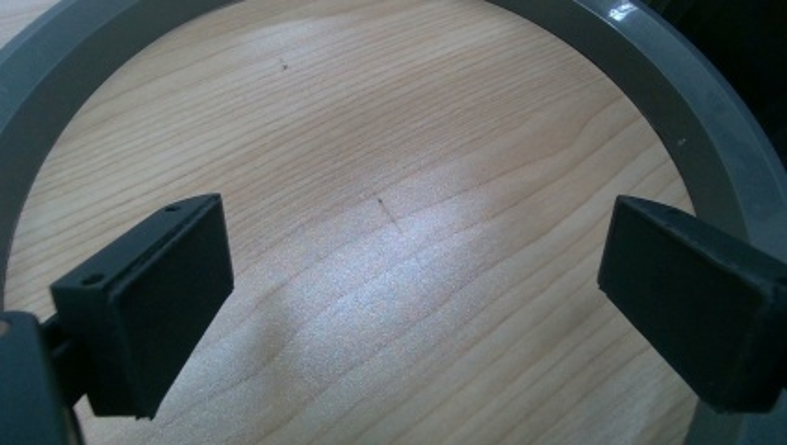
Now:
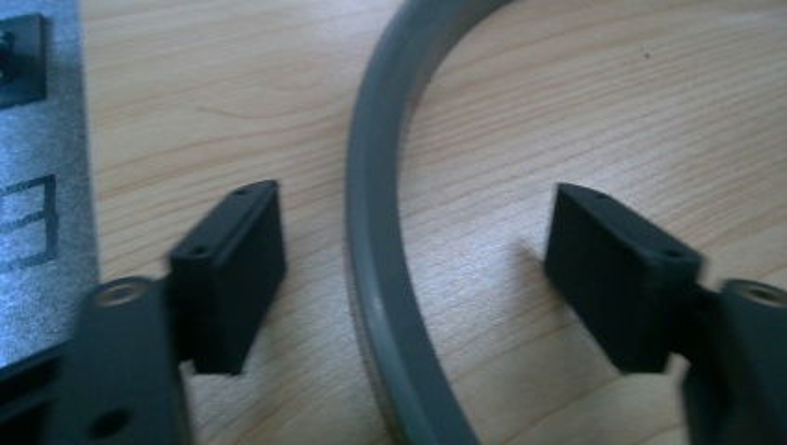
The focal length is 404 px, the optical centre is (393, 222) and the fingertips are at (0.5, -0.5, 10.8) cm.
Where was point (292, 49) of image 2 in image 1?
out of view
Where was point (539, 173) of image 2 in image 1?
[155, 192]
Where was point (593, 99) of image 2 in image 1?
[224, 115]
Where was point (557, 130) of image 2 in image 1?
[183, 149]
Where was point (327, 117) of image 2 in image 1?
out of view
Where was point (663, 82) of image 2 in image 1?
[293, 90]
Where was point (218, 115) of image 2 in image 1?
out of view
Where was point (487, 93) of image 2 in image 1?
[124, 123]
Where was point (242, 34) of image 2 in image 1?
out of view
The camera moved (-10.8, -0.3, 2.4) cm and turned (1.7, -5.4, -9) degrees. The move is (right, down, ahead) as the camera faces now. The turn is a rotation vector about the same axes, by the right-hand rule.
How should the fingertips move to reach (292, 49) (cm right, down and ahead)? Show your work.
Same point in image 1: out of view, so can't triangulate
Depth by eye ≈ 13.7 cm
Right of the camera = (x − centre x) × depth ÷ focal length = (292 − 393) × 13.7 ÷ 404 = -3.4 cm
Down from the camera = (y − centre y) × depth ÷ focal length = (49 − 222) × 13.7 ÷ 404 = -5.9 cm
Offset = (right, down, depth) − fingertips = (-3.4, -5.9, 13.7) − (0.5, -0.5, 10.8) = (-3.9, -5.4, 2.9) cm
Between the fingers? no
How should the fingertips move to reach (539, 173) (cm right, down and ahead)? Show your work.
Same point in image 1: (155, 192)
Lens distortion: small
Without the rotation = (155, 192) rotated by (-1.7, 5.4, 9) degrees = (210, 173)
Shift in x = 210 − 539 = -329 px
Pixels from centre = 210 − 393 = -183 px
Depth = (focal length × move right − pixels from centre × move ahead) ÷ shift = (404 × (-10.8) − (-183) × 2.4) ÷ (-329) = (-4363.2 − (-439.2)) ÷ (-329) = -3924 ÷ (-329) = 11.9 cm
Right of the camera = (x − centre x) × depth ÷ focal length = (539 − 393) × 11.9 ÷ 404 = 4.3 cm
Down from the camera = (y − centre y) × depth ÷ focal length = (173 − 222) × 11.9 ÷ 404 = -1.4 cm
Offset = (right, down, depth) − fingertips = (4.3, -1.4, 11.9) − (0.5, -0.5, 10.8) = (3.8, -0.9, 1.1) cm
Between the fingers? maybe
